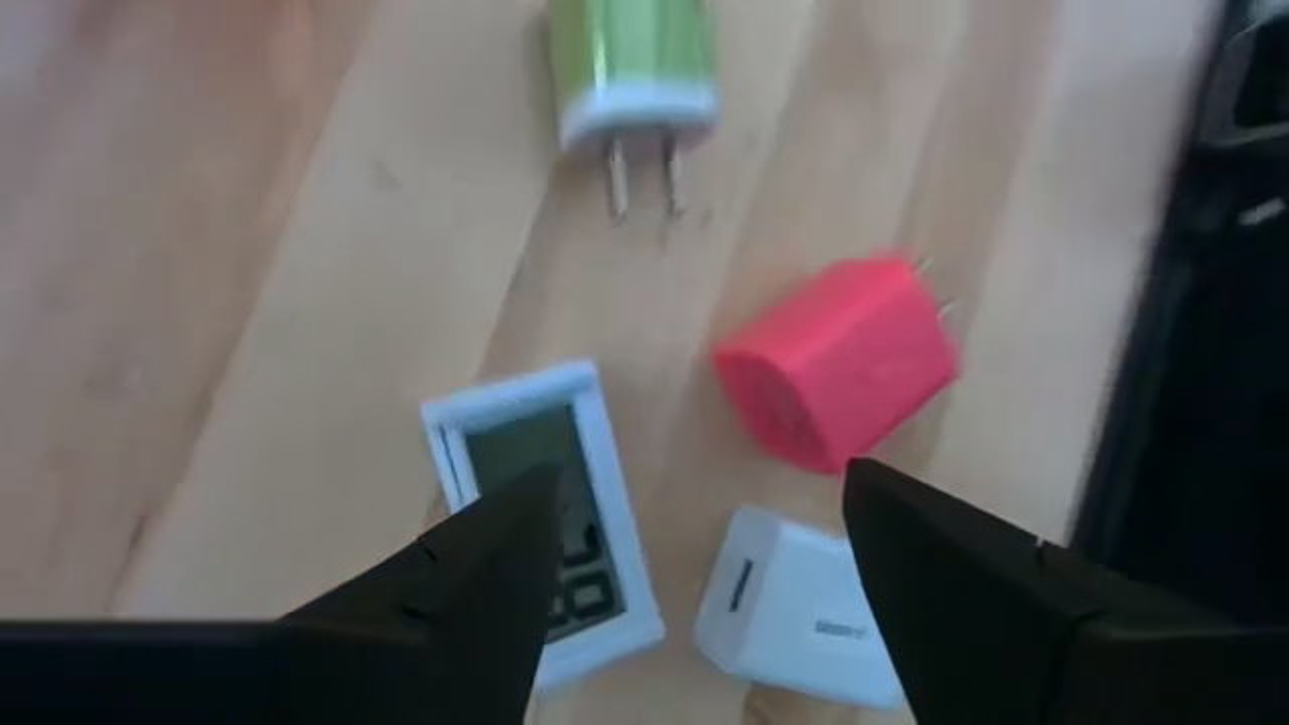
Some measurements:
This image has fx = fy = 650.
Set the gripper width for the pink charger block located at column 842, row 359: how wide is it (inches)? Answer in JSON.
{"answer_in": 1.9}
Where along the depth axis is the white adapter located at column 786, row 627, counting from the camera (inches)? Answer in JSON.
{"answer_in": 5.4}
